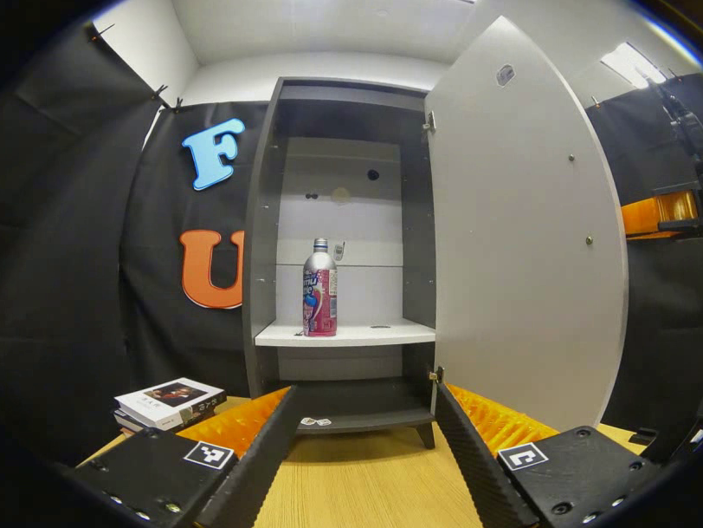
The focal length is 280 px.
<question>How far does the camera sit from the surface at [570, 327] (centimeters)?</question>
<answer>about 19.5 centimetres</answer>
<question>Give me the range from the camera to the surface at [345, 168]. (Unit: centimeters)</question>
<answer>about 76.5 centimetres</answer>
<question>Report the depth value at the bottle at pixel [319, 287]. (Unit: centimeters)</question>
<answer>about 46.7 centimetres</answer>
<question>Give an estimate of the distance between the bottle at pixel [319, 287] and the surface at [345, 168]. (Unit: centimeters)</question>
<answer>about 46.8 centimetres</answer>
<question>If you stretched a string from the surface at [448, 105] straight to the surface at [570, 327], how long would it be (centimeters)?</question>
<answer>about 47.2 centimetres</answer>
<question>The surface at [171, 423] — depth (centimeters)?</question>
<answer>about 39.7 centimetres</answer>
